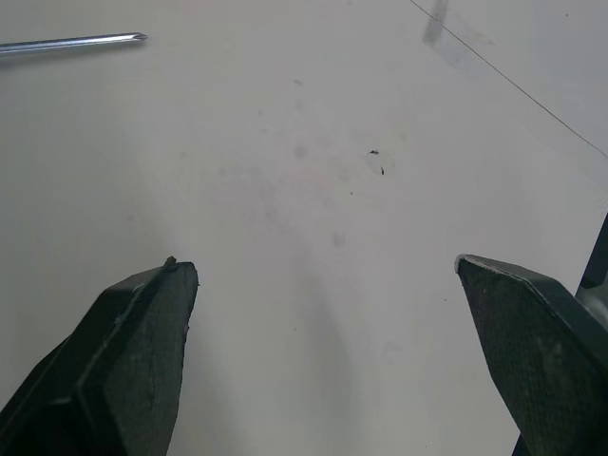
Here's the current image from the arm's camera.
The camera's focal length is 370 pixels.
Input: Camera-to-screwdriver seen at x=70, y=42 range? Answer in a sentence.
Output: The z-distance from the camera to the screwdriver seen at x=70, y=42 is 6.6 inches.
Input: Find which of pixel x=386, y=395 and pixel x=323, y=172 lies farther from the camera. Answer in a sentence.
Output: From the camera's viewpoint, the farther of pixel x=386, y=395 and pixel x=323, y=172 is pixel x=323, y=172.
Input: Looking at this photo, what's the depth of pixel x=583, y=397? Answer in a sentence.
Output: The camera's distance to pixel x=583, y=397 comes out to 2.2 inches.
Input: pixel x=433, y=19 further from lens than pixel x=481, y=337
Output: yes
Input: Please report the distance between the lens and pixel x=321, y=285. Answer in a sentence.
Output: Pixel x=321, y=285 sits 6.4 inches from the camera.
